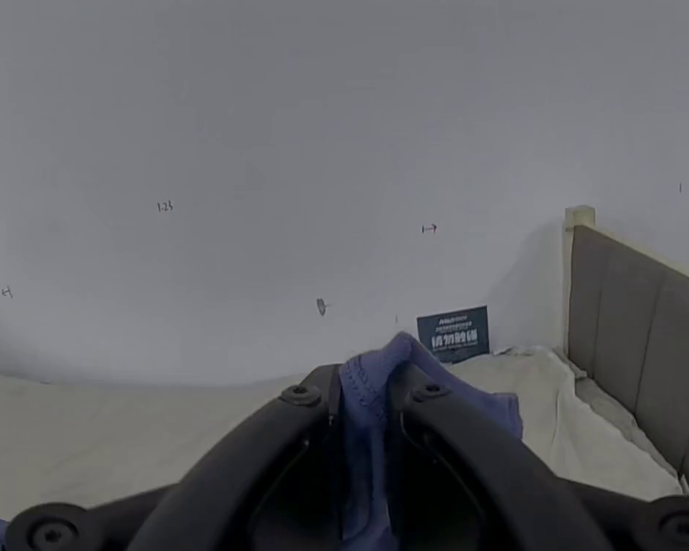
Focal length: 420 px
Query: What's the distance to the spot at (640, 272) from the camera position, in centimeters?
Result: Close to 58.9 centimeters.
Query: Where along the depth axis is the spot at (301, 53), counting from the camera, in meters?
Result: Somewhere near 0.810 meters.
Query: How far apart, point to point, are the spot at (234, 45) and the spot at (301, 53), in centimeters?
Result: That's roughly 15.6 centimeters.
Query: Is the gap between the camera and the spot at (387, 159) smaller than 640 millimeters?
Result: No
